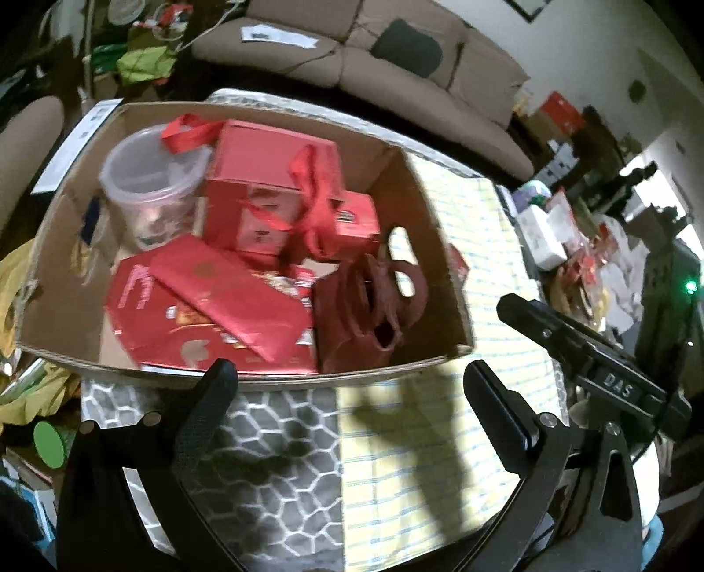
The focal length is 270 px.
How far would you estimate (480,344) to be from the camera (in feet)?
1.34

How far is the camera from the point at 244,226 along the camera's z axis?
246 millimetres

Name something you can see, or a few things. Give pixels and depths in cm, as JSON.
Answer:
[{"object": "box", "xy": [423, 211], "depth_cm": 26.9}, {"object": "grey patterned mat", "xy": [273, 462], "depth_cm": 22.1}]

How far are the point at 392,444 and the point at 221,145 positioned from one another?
365 millimetres

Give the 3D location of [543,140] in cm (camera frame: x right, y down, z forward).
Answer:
(155.4, -115.3, 154.9)

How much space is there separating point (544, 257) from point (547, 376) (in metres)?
0.32

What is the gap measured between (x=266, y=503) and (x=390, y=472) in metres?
0.14

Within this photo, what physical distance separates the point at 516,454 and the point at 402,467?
10.39 inches

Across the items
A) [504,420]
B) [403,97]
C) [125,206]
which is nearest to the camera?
[504,420]

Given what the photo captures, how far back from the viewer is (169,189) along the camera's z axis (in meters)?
0.18

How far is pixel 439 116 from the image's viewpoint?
39.22 inches

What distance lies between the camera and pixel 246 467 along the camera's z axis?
0.683ft

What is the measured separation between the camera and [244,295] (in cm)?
22.4

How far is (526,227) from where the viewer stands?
2.103 feet

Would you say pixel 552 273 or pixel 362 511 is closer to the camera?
pixel 362 511

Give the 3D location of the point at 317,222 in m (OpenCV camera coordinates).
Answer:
(-0.027, -0.051, 0.223)

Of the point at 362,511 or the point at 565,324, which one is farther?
the point at 362,511

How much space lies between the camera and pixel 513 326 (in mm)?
143
